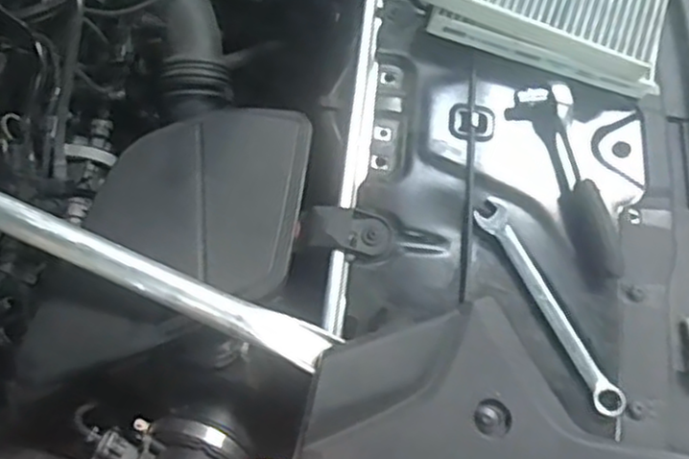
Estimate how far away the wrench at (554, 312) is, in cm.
63.1
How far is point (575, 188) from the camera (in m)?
0.656
